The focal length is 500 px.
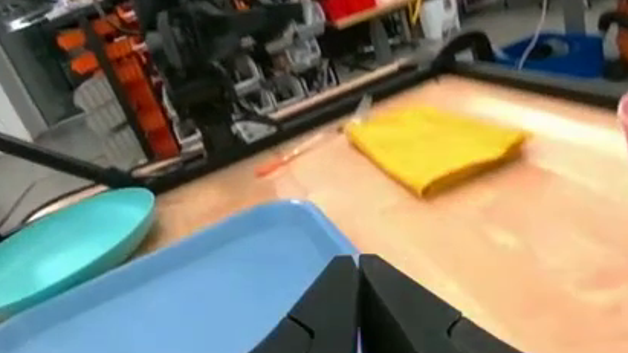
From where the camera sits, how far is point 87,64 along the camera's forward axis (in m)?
2.585

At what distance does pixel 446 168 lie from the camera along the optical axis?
1.556 ft

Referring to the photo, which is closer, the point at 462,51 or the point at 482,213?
the point at 482,213

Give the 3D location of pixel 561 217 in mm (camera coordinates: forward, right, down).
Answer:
(372, 186, 31)

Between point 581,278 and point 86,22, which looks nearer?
point 581,278

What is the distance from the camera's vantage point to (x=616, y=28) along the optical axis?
2.652 meters

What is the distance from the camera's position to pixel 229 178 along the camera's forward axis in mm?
689

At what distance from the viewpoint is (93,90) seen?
8.640ft

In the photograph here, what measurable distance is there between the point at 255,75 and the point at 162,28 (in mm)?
1847

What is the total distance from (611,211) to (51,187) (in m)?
4.136

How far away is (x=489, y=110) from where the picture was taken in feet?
1.966

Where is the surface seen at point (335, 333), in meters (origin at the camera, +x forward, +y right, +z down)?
(0.068, 0.003, 0.022)

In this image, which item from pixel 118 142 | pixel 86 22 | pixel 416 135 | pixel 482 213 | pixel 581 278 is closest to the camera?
pixel 581 278

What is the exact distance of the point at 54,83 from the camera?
4.955 metres

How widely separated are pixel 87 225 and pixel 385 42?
223.2cm

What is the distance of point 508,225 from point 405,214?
0.307ft

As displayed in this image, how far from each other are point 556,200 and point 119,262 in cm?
42.6

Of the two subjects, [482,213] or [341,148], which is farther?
[341,148]

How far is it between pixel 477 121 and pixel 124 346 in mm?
422

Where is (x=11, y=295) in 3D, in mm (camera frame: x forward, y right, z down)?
(542, -341, 134)

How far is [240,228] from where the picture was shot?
49.7 centimetres

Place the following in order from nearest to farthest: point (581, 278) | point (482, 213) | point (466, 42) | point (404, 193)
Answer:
point (581, 278)
point (482, 213)
point (404, 193)
point (466, 42)

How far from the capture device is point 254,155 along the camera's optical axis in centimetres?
74.1
